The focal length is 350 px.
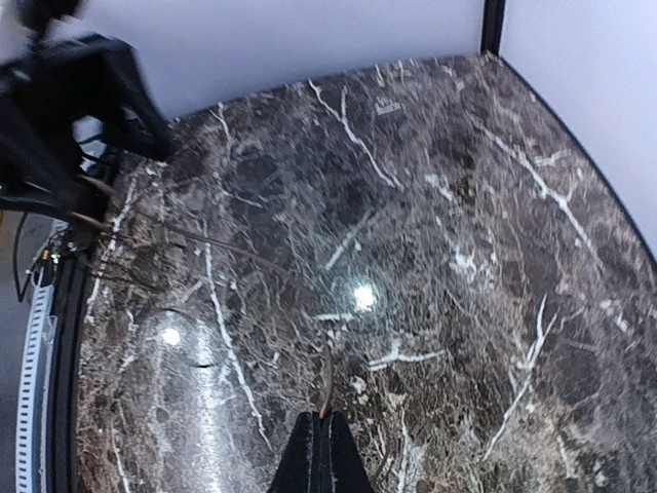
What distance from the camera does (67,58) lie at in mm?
137

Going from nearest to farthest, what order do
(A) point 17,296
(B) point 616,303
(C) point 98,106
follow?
(C) point 98,106, (B) point 616,303, (A) point 17,296

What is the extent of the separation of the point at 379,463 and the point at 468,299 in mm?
174

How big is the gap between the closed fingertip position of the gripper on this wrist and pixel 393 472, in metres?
0.22

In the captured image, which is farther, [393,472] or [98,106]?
[393,472]

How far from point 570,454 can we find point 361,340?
0.757 feet

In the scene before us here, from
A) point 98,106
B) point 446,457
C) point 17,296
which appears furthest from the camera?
point 17,296

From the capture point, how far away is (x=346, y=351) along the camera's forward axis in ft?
1.03

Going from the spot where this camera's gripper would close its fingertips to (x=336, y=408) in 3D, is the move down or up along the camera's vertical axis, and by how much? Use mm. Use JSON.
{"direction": "down", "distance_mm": 90}

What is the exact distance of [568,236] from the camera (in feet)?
1.08

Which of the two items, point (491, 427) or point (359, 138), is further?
point (359, 138)

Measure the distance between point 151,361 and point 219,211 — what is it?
0.20 m

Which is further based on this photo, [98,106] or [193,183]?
[193,183]

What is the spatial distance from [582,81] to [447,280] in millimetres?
377

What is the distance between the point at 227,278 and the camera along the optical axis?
0.38m

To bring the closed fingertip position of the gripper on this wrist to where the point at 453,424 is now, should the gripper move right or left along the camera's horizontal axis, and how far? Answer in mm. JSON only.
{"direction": "right", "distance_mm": 115}

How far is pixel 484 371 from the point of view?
28.0 cm

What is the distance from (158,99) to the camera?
0.58 m

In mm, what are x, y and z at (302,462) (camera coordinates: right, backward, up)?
(-4, -66, -47)

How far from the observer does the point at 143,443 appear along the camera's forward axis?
0.955 ft

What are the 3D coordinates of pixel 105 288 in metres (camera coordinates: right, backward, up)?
(-0.279, -0.401, -0.053)

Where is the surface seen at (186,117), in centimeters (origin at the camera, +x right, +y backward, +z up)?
(-23.6, -56.9, 23.1)

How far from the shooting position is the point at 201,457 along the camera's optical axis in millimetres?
279

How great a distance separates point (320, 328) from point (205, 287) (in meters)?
0.14

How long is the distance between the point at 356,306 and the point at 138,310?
0.26 m

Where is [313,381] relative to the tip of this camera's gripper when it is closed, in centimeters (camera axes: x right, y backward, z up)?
(-0.5, -21.1, -7.0)

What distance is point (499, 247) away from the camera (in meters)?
0.34
